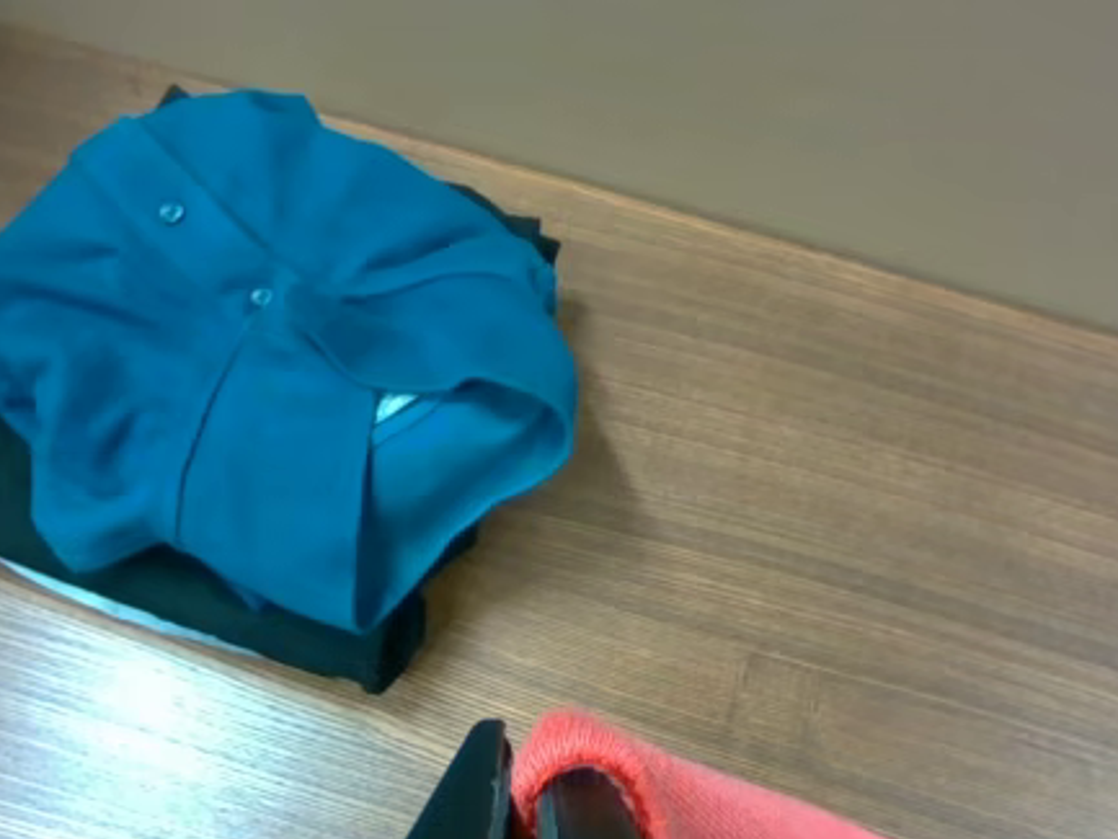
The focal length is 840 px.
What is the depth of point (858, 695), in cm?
40.9
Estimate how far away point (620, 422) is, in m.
0.476
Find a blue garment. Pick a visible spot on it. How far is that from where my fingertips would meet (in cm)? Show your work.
Where the fingertips would meet: at (525, 762), depth ≈ 9.5 cm
Blue garment: at (241, 280), depth ≈ 38.0 cm
Ahead = object depth - fingertip depth = 38.0 - 9.5 = 28.5 cm
Right of the fingertips ≈ -13.2 cm
Down from the fingertips ≈ -11.9 cm
Total distance = √(ahead² + right² + down²) = √(28.5² + (-13.2)² + (-11.9)²) = 33.6 cm
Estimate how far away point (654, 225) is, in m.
0.552
